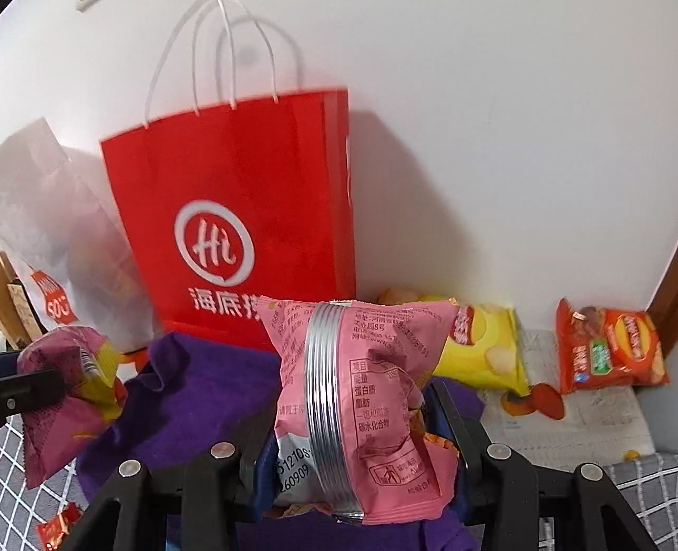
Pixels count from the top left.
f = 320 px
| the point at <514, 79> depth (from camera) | 23 centimetres |
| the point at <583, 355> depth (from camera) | 29 centimetres |
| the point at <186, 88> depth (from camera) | 28 centimetres |
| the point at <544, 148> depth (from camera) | 26 centimetres |
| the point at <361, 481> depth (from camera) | 7 centimetres |
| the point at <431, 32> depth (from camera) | 23 centimetres |
